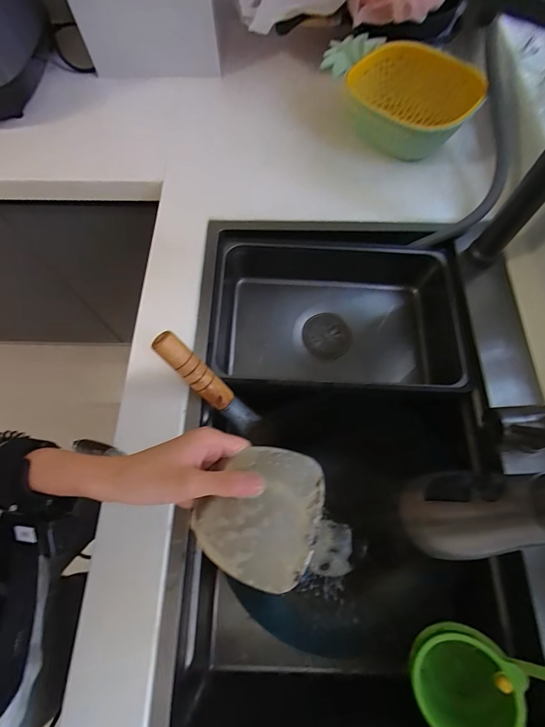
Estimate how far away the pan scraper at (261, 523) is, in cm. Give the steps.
Endpoints: (263, 446), (264, 592)
Real size ~ 11.3 cm
Size in pixels = sqrt((264 - 263)**2 + (592 - 446)**2) = 146 px
Focal length ~ 340 px
Distance from the camera = focal length * real size / size in pixels = 340 * 11.3 / 146 = 26.3 cm
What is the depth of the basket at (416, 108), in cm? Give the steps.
Endpoints: (369, 143), (455, 57)
Real size ~ 21.2 cm
Size in pixels = sqrt((455 - 369)**2 + (143 - 57)**2) = 122 px
Distance from the camera = focal length * real size / size in pixels = 340 * 21.2 / 122 = 59.1 cm
